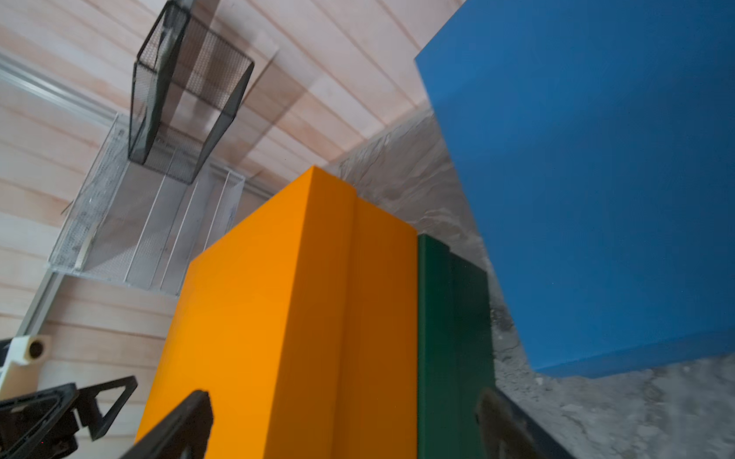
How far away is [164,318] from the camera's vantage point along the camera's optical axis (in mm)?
680

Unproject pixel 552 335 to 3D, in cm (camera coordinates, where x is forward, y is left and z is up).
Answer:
(17.4, -10.4, -5.7)

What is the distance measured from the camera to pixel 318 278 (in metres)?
0.187

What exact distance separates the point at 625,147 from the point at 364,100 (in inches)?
18.85

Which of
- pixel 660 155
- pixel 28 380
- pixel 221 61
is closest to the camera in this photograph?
pixel 660 155

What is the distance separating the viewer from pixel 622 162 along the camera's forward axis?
17.6cm

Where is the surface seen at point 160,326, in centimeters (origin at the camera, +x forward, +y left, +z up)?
(67.3, 50.1, -22.0)

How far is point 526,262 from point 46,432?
1.561 ft

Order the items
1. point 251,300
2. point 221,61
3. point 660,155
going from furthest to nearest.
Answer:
1. point 221,61
2. point 251,300
3. point 660,155

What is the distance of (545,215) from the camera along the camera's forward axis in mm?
197

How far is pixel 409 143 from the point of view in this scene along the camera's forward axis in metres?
0.529

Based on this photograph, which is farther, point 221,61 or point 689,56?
point 221,61

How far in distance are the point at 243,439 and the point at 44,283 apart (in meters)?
0.693

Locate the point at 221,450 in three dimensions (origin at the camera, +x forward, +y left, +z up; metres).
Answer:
(0.172, 0.090, -0.127)

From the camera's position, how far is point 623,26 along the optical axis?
202 millimetres

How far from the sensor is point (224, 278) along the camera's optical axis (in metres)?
0.283

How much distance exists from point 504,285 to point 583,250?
0.048 meters

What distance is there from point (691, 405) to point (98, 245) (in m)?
0.858

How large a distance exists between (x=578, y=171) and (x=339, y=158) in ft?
1.928

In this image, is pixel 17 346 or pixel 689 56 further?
pixel 17 346

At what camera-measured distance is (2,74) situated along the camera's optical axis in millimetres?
542

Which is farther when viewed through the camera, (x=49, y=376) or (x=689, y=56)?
(x=49, y=376)

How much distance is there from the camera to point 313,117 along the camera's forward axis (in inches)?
25.26
